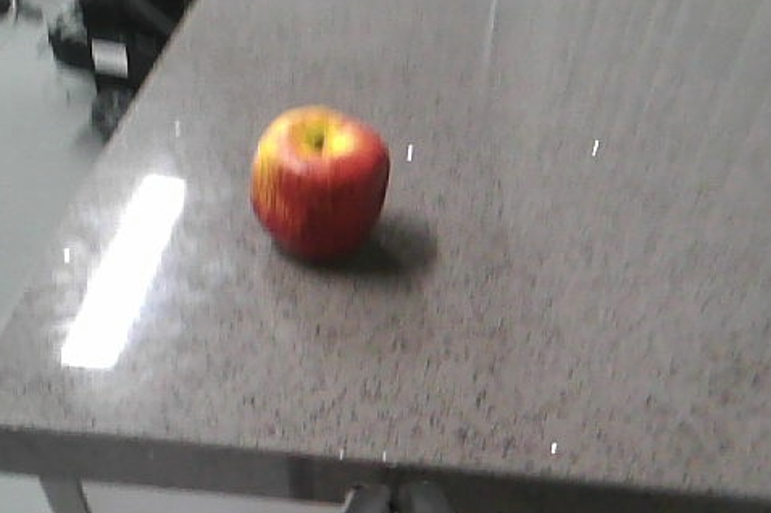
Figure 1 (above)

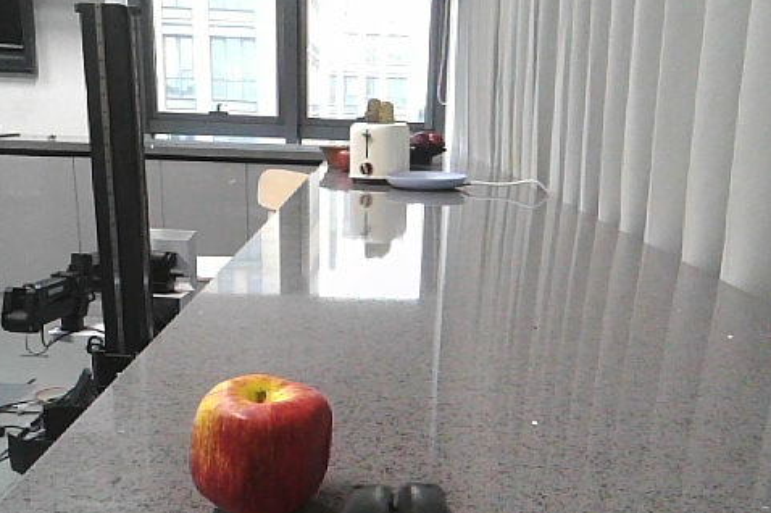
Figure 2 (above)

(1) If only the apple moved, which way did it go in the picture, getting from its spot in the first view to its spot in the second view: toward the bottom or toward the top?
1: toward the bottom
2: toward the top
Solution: 1
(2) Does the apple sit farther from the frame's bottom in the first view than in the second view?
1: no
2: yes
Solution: 2
